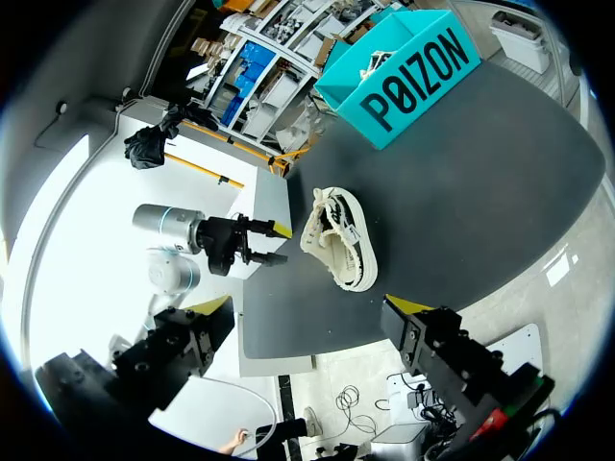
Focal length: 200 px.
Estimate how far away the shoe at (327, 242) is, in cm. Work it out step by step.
Actual span ≈ 12.7 cm
Edge pixels: (303, 250), (366, 232)
Span in pixels = √((366 − 303)² + (250 − 232)²) = 66 px
Depth = focal length × actual span / span in pixels = 200 × 12.7 / 66 = 38.5 cm
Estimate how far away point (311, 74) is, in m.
1.69
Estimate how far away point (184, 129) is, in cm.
179.4
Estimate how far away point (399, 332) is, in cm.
8.4
